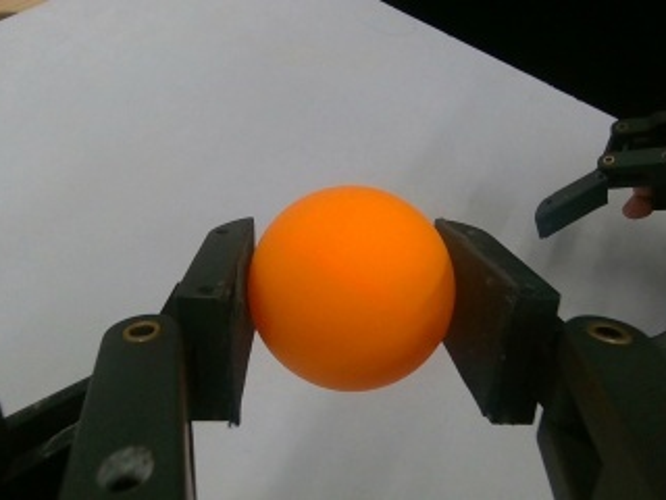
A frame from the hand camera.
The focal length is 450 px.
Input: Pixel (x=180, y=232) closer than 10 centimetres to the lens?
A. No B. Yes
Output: A
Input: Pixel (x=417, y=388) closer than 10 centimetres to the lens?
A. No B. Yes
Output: A
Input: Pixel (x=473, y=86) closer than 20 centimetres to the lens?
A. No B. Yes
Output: A
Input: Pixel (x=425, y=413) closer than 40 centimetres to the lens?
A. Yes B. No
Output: A
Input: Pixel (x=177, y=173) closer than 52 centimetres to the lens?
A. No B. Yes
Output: B
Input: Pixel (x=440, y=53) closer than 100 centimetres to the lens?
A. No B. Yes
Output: B
